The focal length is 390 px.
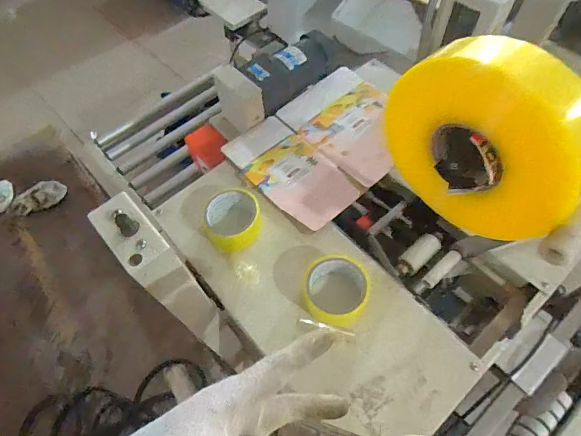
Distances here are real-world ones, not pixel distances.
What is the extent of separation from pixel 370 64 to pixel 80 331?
881 mm

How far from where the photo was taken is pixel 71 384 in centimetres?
83.3

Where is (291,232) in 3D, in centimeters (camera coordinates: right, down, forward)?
(0.1, 2.4, 64.1)

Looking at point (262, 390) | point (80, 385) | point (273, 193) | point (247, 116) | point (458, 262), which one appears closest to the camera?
point (262, 390)

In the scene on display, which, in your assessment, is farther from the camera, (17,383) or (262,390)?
(17,383)

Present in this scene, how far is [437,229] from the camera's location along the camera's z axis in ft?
2.071

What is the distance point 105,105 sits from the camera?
1937 millimetres

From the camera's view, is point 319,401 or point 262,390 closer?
point 262,390

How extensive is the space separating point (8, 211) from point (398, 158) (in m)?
1.033

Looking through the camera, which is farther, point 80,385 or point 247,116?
point 80,385

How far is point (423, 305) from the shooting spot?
23.10 inches

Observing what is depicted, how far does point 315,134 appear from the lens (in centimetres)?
74.1

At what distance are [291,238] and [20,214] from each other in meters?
0.816

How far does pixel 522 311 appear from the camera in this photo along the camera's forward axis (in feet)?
1.874

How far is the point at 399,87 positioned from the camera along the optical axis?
0.429 metres

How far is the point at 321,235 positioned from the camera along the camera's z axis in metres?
0.636

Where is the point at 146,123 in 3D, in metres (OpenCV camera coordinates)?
(-0.431, -0.282, 1.178)

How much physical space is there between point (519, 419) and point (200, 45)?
6.994 feet

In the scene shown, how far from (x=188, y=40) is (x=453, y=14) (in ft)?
5.921

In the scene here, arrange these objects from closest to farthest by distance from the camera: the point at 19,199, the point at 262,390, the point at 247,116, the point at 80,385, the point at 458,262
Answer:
the point at 262,390 < the point at 458,262 < the point at 247,116 < the point at 80,385 < the point at 19,199

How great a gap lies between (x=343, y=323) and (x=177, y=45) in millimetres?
2041

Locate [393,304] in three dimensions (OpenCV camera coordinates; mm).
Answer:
(153, 129, 584)

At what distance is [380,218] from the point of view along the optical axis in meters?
0.644
